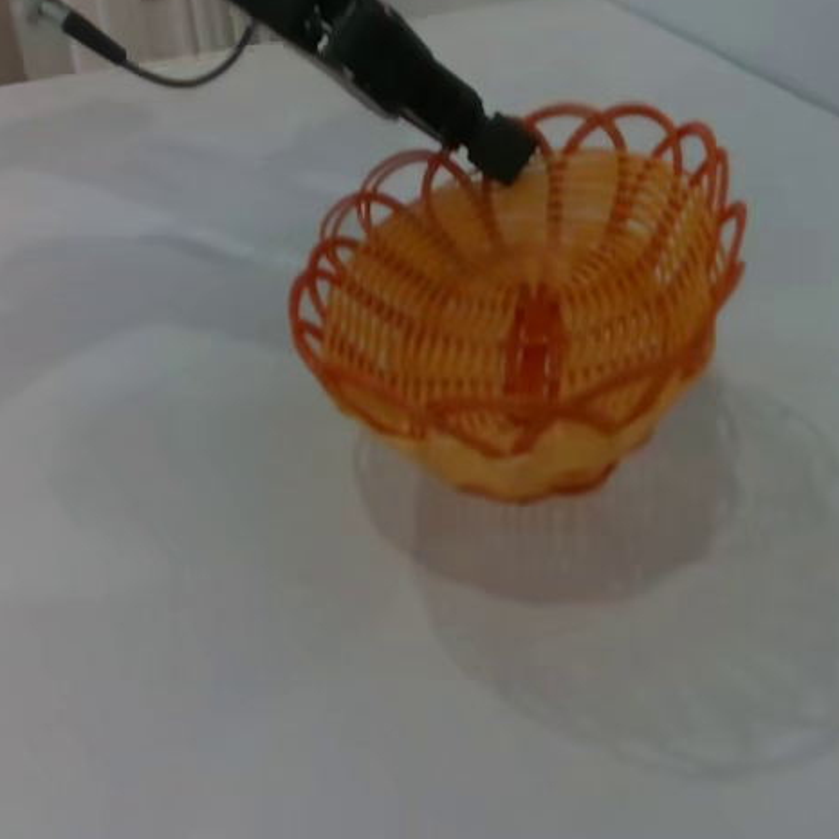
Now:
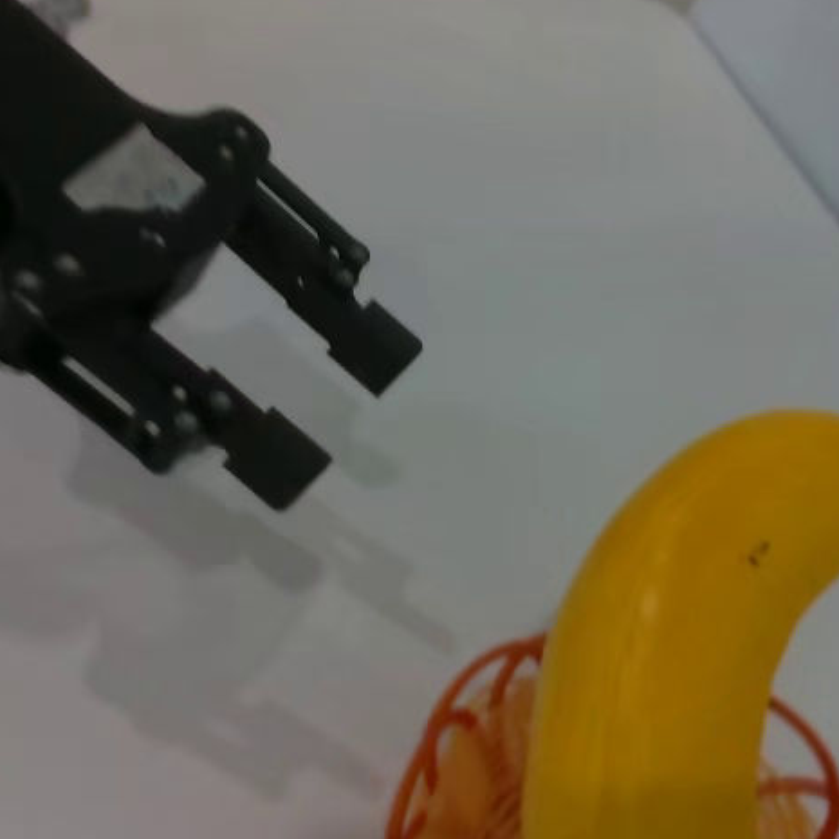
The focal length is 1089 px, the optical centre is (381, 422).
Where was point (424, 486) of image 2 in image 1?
hidden
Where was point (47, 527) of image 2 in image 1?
[177, 349]
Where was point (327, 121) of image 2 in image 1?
[326, 129]
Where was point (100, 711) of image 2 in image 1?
[236, 419]
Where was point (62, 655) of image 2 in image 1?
[203, 401]
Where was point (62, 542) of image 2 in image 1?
[189, 353]
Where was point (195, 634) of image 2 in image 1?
[292, 376]
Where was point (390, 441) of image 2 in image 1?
hidden
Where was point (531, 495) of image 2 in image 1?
hidden
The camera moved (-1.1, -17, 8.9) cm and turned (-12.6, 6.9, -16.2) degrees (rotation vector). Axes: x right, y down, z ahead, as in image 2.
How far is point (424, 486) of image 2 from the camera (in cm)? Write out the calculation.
Same point in image 1: hidden, so can't triangulate
Depth by eye ≈ 33.4 cm
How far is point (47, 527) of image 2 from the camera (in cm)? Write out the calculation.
Same point in image 1: (177, 349)
Lens distortion: small
Without the rotation = (177, 349) rotated by (12.6, -6.9, 16.2) degrees = (92, 19)
Parallax in y = 19 - 527 = -508 px
Pixels from centre = 19 - 422 = -403 px
Depth = (focal length × move down - pixels from centre × move ahead) / parallax = (1089 × (-17) - (-403) × 8.9) / (-508) = (-18513 - (-3586.7)) / (-508) = -14926.3 / (-508) = 29.4 cm
